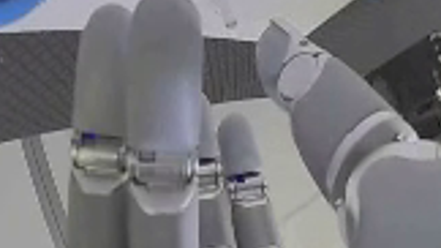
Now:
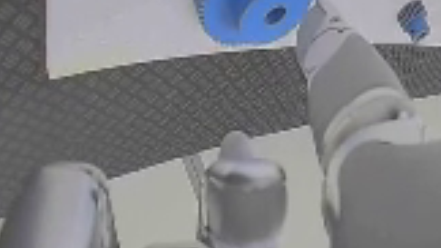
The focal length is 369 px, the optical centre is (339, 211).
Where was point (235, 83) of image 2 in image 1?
[11, 71]
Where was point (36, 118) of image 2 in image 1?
out of view
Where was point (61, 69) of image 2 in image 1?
out of view
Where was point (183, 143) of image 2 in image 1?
out of view
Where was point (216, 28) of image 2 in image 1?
out of view
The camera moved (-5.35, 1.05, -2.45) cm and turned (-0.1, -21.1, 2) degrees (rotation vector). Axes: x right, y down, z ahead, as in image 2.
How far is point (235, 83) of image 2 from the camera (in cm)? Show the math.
Match in image 1: (11, 71)
Lens distortion: too large to triangulate
Depth by eye ≈ 24.7 cm
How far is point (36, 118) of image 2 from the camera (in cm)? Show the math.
Match in image 1: out of view, so can't triangulate
Depth by eye ≈ 14.9 cm
